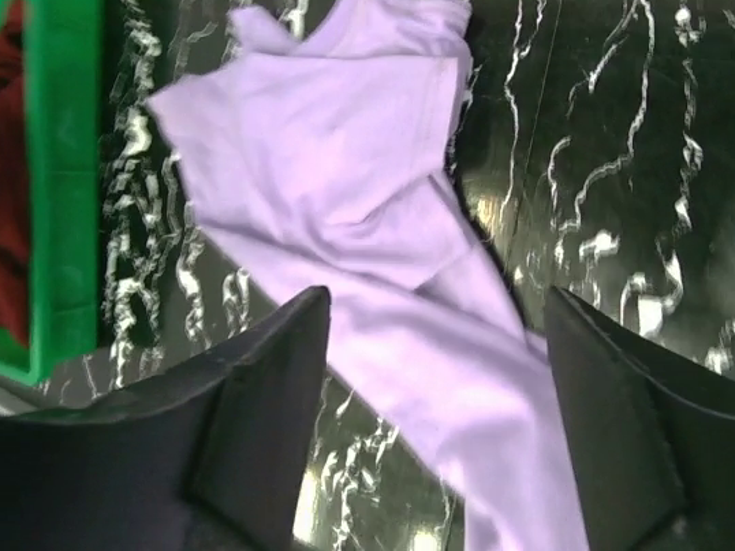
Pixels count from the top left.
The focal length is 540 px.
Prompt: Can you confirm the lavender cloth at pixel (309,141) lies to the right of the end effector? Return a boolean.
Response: False

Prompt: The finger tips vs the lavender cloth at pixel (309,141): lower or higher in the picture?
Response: In the picture, the finger tips appear lower than the lavender cloth at pixel (309,141).

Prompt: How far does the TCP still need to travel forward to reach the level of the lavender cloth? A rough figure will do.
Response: Looks like 20 centimeters.

